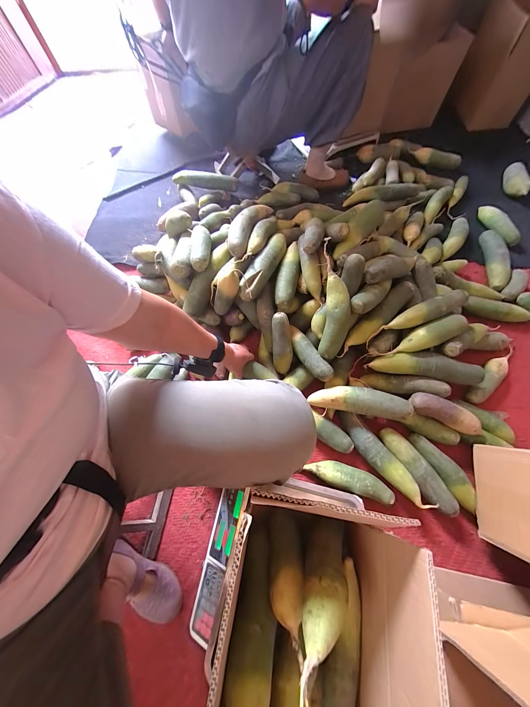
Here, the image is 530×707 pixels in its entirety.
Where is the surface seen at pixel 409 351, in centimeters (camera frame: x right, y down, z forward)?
(37.9, -0.6, 63.7)

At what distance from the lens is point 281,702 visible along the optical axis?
0.339 meters

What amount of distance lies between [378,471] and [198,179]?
1.181 meters

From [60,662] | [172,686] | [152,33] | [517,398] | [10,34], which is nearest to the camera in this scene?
[60,662]

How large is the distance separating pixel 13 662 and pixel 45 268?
0.424m

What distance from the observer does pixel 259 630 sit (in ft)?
1.135

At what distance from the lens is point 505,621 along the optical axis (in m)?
0.371

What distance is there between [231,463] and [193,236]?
2.190 feet

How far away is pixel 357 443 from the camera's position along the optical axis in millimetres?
626

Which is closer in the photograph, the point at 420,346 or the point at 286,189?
the point at 420,346

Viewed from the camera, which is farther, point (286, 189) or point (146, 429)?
point (286, 189)

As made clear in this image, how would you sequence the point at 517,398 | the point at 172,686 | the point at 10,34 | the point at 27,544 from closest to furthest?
the point at 27,544, the point at 172,686, the point at 517,398, the point at 10,34

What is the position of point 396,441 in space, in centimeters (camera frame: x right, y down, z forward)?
(33.1, 22.2, 61.3)

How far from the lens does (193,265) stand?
637mm

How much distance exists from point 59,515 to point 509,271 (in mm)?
1255

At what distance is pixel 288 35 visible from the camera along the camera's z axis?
63.1cm

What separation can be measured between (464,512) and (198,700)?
2.311ft

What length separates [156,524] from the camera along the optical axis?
1.948 ft

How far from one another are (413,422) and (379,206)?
0.593 metres

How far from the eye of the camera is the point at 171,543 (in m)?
0.594

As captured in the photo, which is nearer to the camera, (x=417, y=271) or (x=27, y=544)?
(x=27, y=544)

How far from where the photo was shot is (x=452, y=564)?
557mm

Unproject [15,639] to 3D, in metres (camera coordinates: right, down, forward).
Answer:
(-0.287, 0.329, 0.279)
